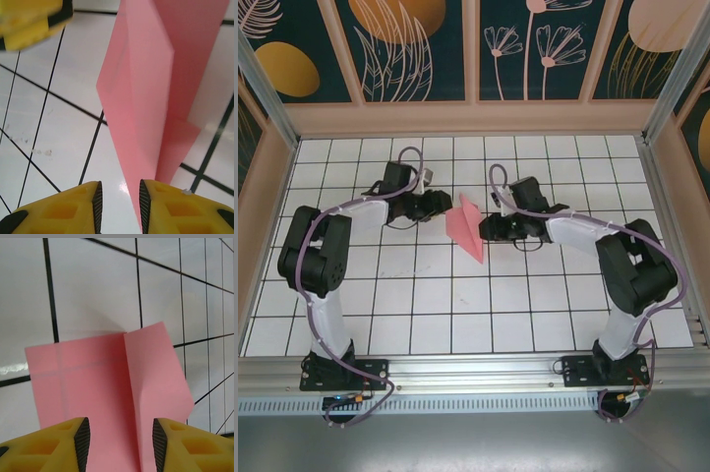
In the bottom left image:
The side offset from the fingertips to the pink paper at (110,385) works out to 0.009m left.
